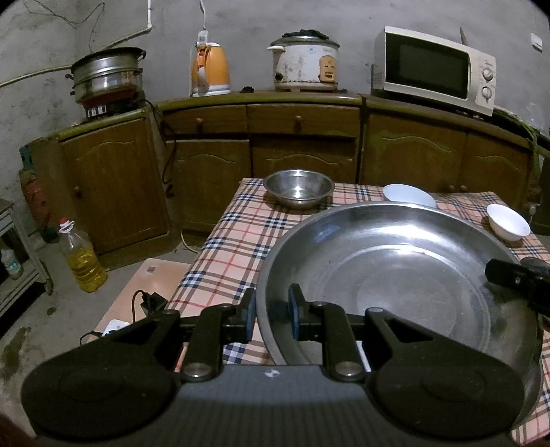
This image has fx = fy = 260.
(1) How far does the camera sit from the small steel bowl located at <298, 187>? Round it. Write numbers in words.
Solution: twenty-five inches
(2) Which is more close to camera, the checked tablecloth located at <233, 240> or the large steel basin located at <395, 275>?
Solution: the large steel basin
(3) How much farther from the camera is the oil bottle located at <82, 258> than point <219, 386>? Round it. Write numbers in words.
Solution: thirty-two inches
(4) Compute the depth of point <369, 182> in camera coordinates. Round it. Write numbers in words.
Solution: thirty-three inches
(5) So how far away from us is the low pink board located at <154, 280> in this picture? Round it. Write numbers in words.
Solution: twenty-three inches
